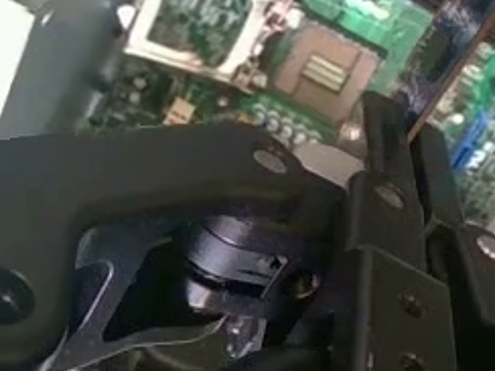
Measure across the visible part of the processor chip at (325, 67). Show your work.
Real span: about 3.9 cm
Endpoints: (304, 106), (343, 37)
Span in pixels = sqrt((343 - 304)^2 + (106 - 37)^2) = 79 px
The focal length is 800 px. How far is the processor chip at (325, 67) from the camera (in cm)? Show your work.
Depth = focal length * real span / span in pixels = 800 * 3.9 / 79 = 39.5 cm
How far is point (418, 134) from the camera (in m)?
0.155
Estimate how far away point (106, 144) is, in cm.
9.7
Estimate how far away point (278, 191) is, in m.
0.112
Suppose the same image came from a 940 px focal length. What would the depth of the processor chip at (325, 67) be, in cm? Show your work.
Depth = focal length * real span / span in pixels = 940 * 3.9 / 79 = 46.4 cm
